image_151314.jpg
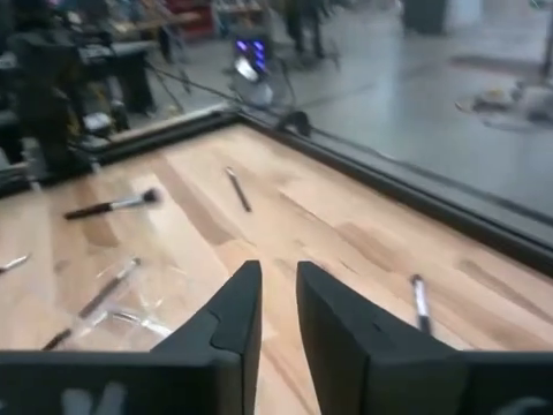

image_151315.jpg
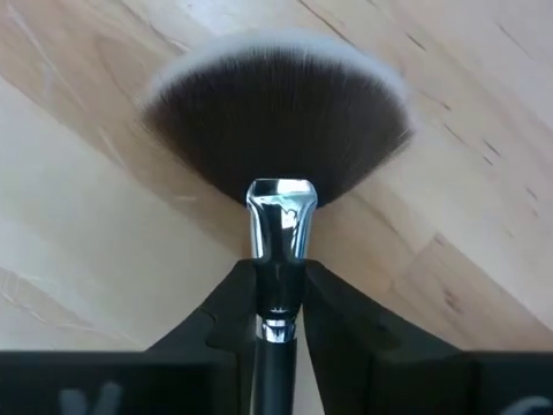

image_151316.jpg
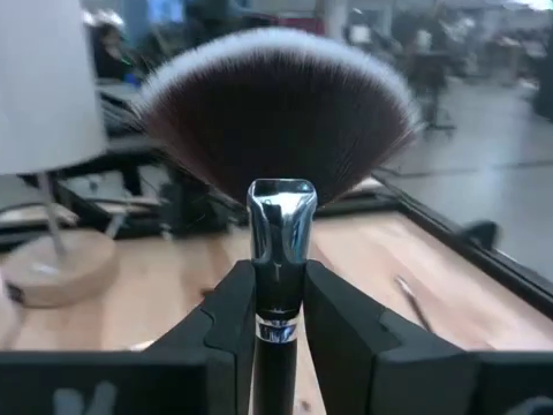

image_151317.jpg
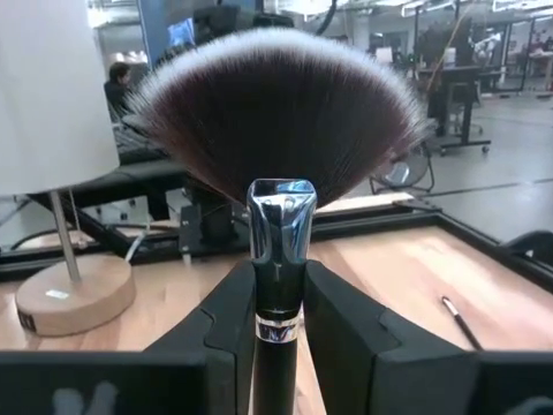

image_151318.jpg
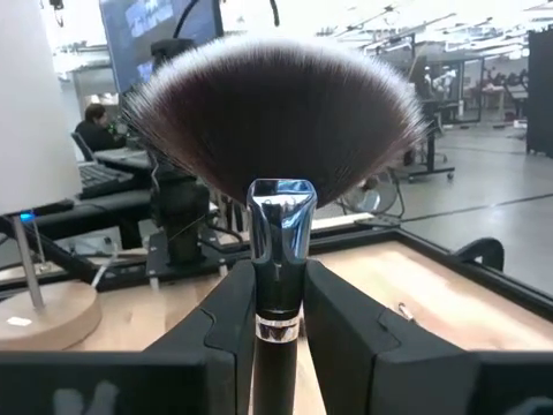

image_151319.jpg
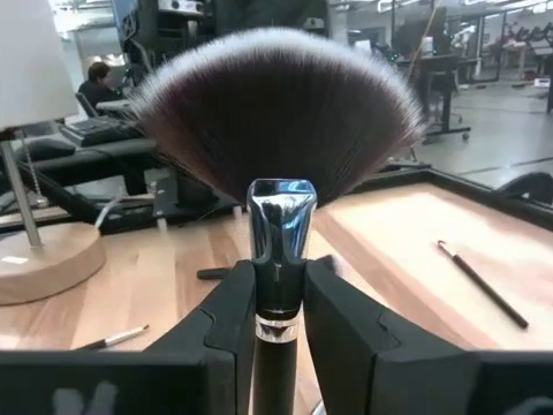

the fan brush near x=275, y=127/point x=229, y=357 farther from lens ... The fan brush near x=275, y=127.
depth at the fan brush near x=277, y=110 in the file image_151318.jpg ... 0.3 ft.
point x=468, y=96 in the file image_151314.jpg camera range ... 10.8 ft.
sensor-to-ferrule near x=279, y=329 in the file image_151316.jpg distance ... 0.3 ft.
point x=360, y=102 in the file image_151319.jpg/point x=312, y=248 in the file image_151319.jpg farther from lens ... Point x=312, y=248 in the file image_151319.jpg.
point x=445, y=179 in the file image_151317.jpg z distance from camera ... 11.8 ft.
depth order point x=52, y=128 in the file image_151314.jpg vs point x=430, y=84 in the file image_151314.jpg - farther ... Point x=430, y=84 in the file image_151314.jpg.
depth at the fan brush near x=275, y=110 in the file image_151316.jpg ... 0.3 ft.
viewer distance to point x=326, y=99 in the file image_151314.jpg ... 12.1 ft.
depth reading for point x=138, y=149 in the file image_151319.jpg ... 2.6 ft.
